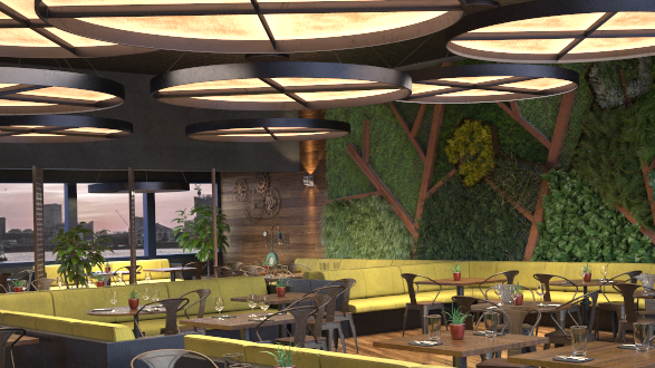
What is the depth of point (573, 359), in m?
5.947
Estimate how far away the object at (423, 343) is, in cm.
690.6
